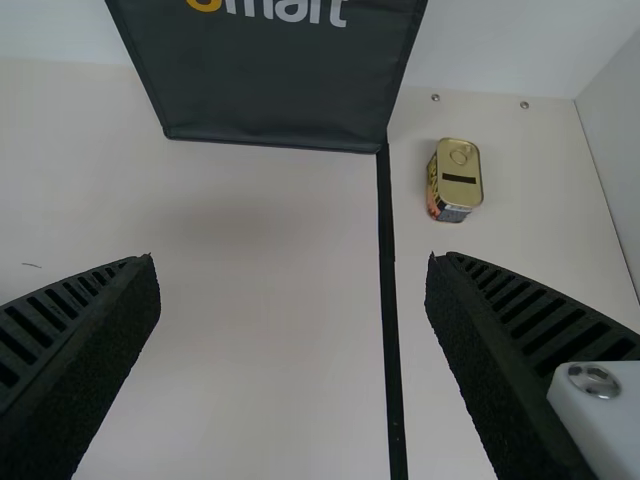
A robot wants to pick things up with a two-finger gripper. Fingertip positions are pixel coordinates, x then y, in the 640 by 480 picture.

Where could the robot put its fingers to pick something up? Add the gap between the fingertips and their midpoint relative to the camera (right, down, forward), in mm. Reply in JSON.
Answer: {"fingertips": [[416, 197], [484, 211]], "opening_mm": 88, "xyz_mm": [164, -44, 496]}

